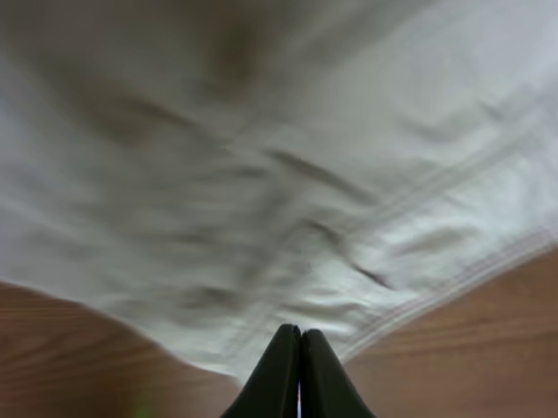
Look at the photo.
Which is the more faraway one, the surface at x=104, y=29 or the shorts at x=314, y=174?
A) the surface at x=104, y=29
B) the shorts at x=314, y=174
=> B) the shorts at x=314, y=174
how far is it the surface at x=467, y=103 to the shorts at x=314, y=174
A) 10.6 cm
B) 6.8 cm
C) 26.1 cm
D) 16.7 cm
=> B) 6.8 cm
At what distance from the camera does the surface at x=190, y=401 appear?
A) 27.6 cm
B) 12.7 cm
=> A) 27.6 cm
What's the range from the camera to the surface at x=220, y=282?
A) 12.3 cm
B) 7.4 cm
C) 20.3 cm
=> C) 20.3 cm
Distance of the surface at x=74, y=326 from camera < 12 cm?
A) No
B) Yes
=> A) No
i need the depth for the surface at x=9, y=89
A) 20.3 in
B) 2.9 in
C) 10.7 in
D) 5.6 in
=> D) 5.6 in
